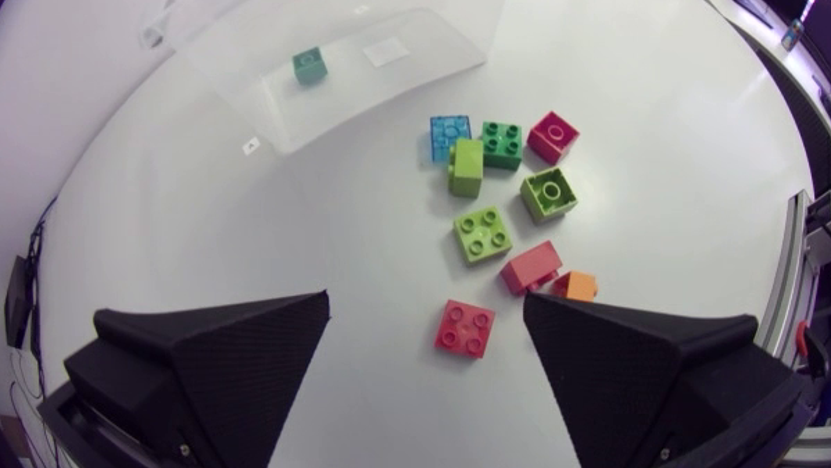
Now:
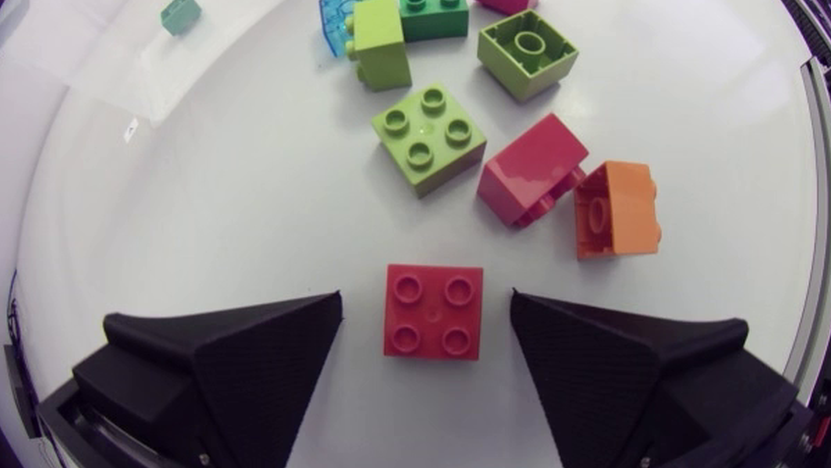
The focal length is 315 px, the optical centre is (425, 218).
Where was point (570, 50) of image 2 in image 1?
[573, 199]
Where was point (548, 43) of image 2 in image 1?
[562, 193]
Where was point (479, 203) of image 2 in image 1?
[500, 278]
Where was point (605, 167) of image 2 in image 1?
[570, 273]
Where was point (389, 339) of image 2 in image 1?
[440, 337]
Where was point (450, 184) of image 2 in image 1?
[487, 263]
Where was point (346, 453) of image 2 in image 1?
[383, 409]
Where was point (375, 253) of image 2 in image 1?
[436, 293]
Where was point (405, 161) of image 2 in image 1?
[469, 248]
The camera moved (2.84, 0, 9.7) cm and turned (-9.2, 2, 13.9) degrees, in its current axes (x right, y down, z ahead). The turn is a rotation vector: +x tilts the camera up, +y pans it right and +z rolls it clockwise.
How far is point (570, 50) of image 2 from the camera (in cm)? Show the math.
In image 1: (573, 199)
Lens distortion: too large to triangulate
Depth by eye ≈ 11.2 cm
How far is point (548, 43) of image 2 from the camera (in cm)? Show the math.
In image 1: (562, 193)
Lens distortion: too large to triangulate
Depth by eye ≈ 11.8 cm
